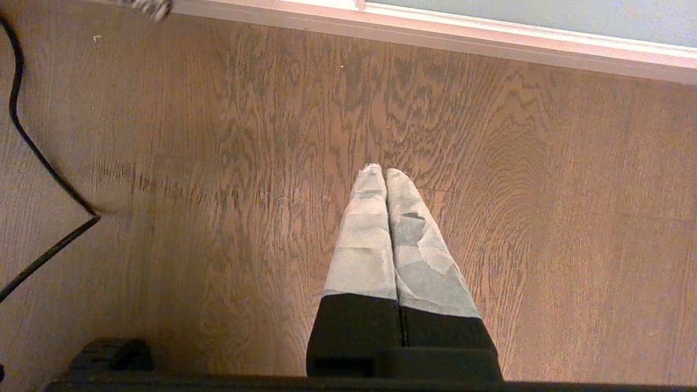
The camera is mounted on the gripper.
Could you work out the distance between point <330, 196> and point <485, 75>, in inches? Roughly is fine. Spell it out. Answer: Thirteen inches
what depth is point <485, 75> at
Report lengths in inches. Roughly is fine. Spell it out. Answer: Twenty-two inches
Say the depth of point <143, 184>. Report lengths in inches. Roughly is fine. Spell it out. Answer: Twenty-three inches
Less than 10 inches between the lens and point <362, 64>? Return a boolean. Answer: False
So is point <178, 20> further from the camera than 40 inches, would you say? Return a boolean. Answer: False
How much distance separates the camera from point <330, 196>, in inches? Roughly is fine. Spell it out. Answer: Twenty-three inches
